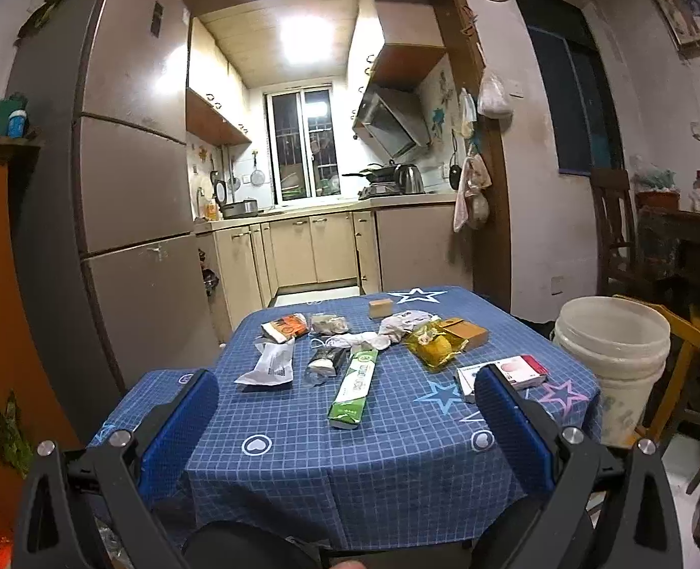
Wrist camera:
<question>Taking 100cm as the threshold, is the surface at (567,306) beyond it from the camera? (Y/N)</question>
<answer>N.</answer>
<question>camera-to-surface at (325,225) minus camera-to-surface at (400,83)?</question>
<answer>Around 106.8cm deeper.</answer>
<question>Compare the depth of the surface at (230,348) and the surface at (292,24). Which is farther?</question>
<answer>The surface at (292,24) is farther.</answer>
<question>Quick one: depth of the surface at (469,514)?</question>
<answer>About 29.8cm from the camera.</answer>
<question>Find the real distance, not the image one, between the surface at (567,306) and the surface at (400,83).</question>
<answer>It comes to 206.4cm.</answer>
